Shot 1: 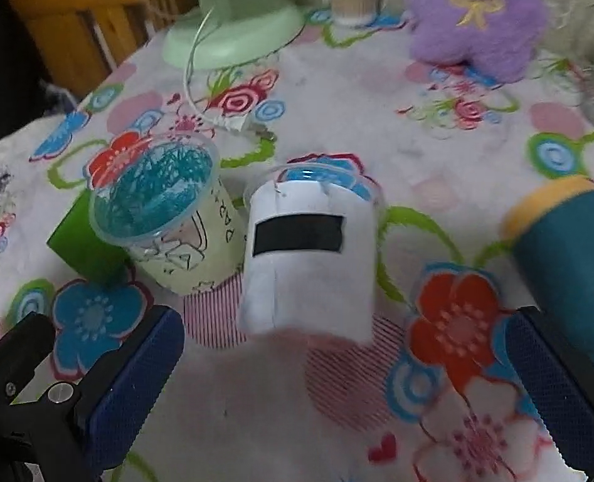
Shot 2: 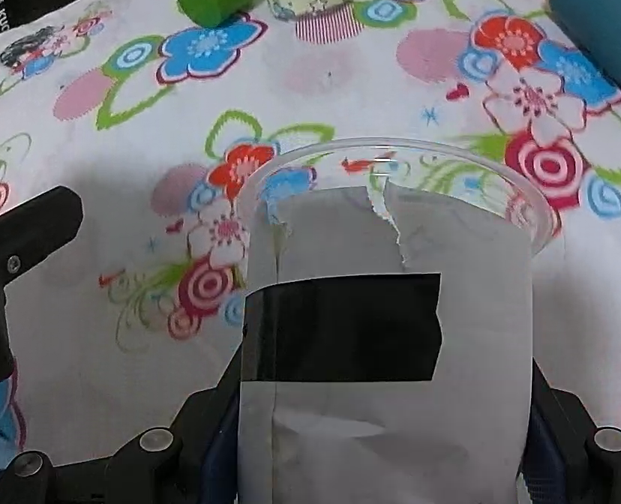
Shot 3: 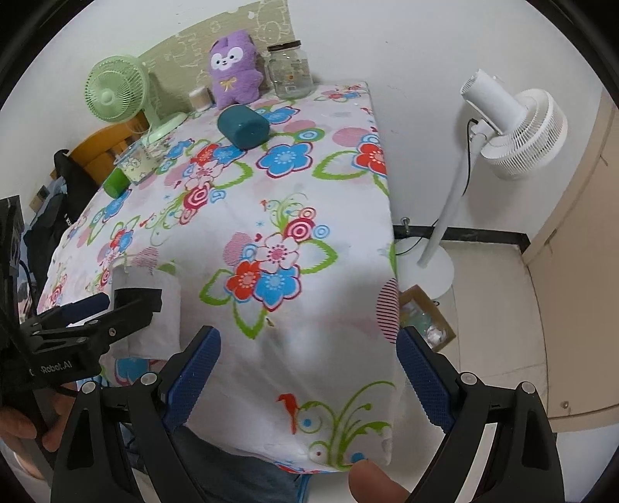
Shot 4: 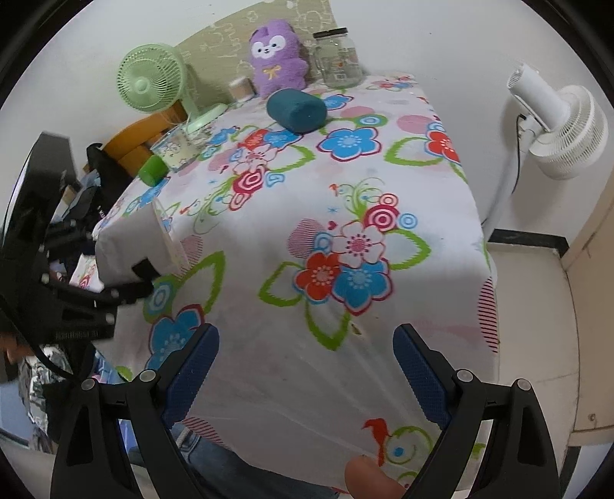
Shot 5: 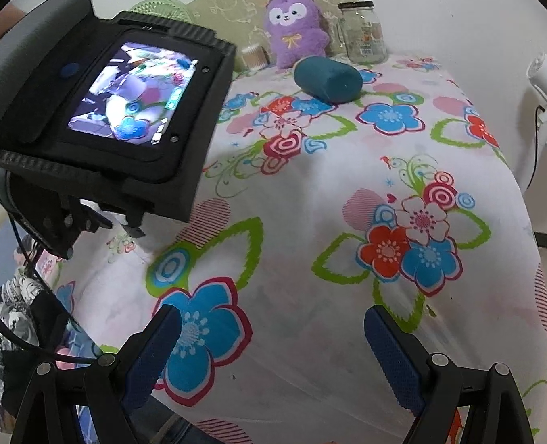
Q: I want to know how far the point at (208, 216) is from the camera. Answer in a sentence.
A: Looking through the camera, the point at (208, 216) is about 22.2 centimeters away.
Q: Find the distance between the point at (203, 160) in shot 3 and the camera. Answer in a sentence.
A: By my estimate, the point at (203, 160) in shot 3 is 35.3 centimeters from the camera.
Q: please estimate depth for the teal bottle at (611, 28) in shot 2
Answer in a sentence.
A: Relative to the camera, the teal bottle at (611, 28) in shot 2 sits at a depth of 22.6 centimeters.
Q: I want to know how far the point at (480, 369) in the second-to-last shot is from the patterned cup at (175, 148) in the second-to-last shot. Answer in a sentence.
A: The 3D distance between the point at (480, 369) in the second-to-last shot and the patterned cup at (175, 148) in the second-to-last shot comes to 49.1 centimeters.
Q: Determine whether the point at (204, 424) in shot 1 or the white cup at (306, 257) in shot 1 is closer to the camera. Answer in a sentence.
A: Depth-wise, of the point at (204, 424) in shot 1 and the white cup at (306, 257) in shot 1, the nearer is the white cup at (306, 257) in shot 1.
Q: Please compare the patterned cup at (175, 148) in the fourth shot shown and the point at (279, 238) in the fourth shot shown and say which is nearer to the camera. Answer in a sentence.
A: Between the patterned cup at (175, 148) in the fourth shot shown and the point at (279, 238) in the fourth shot shown, the lens is nearest to the point at (279, 238) in the fourth shot shown.
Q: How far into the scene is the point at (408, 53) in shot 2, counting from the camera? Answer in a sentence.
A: In camera coordinates, the point at (408, 53) in shot 2 has a depth of 28.4 centimeters.
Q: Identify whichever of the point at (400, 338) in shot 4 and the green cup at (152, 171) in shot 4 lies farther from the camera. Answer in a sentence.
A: Of the point at (400, 338) in shot 4 and the green cup at (152, 171) in shot 4, the one with the larger depth is the green cup at (152, 171) in shot 4.
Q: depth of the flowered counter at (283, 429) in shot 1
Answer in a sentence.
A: From where the picture was taken, the flowered counter at (283, 429) in shot 1 is about 18.2 centimeters away.
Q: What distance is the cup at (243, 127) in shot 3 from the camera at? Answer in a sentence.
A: The distance between the lens and the cup at (243, 127) in shot 3 is 30.1 centimeters.
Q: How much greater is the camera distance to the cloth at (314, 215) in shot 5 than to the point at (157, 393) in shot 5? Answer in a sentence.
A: The cloth at (314, 215) in shot 5 is farther from the camera than the point at (157, 393) in shot 5 by 6.1 centimeters.
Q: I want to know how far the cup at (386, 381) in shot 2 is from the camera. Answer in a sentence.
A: Relative to the camera, the cup at (386, 381) in shot 2 sits at a depth of 7.5 centimeters.
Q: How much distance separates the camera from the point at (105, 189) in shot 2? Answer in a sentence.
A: The camera depth at the point at (105, 189) in shot 2 is 26.1 centimeters.
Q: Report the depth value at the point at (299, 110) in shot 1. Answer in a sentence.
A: The estimated depth of the point at (299, 110) in shot 1 from the camera is 31.3 centimeters.
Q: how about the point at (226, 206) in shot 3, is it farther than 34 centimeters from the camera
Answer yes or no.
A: no
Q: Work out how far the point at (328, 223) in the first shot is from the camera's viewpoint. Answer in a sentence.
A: The estimated depth of the point at (328, 223) in the first shot from the camera is 16.9 centimeters.
